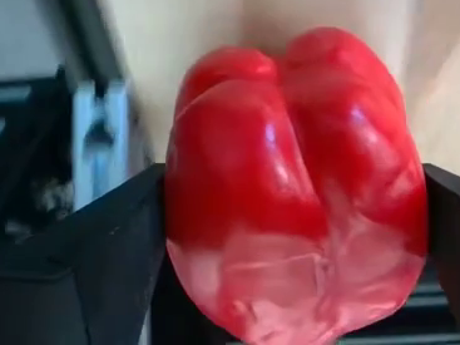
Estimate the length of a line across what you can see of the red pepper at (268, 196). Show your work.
Physical size ≈ 6.0 cm
Opposite edges: (166, 218), (420, 165)
Size in pixels = √((420 − 166)² + (218 − 165)²) = 259 px
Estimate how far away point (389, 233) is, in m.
0.091
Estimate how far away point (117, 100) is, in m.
0.153
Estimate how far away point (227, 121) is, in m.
0.087
